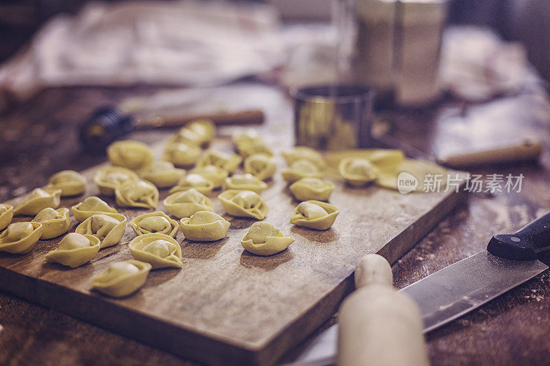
### What is the length of the pasta dumpling at pixel <122, 278> at its widest or tallest, whichever is longer, in centimetres? Reply in plain English.
About 4.4 cm.

